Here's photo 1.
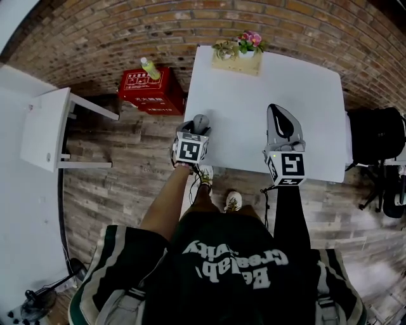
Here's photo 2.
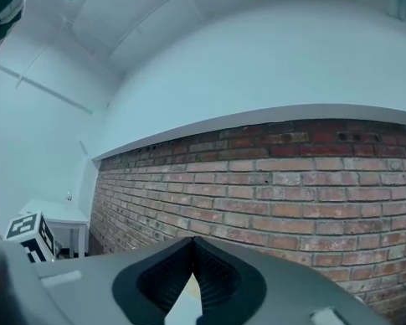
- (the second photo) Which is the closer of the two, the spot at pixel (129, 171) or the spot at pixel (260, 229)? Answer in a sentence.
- Between the spot at pixel (129, 171) and the spot at pixel (260, 229), the one more in the foreground is the spot at pixel (260, 229).
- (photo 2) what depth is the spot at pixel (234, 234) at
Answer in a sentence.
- The distance from the camera to the spot at pixel (234, 234) comes out to 46.3 cm.
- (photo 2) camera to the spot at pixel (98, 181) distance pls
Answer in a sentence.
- The z-distance from the camera to the spot at pixel (98, 181) is 134.5 cm.
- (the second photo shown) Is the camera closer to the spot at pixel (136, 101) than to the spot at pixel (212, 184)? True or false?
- false
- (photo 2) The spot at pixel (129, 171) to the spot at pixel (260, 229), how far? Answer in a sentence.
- A straight line from the spot at pixel (129, 171) to the spot at pixel (260, 229) would be 104.5 cm long.
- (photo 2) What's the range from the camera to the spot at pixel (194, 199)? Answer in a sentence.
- The range from the camera to the spot at pixel (194, 199) is 60.7 cm.
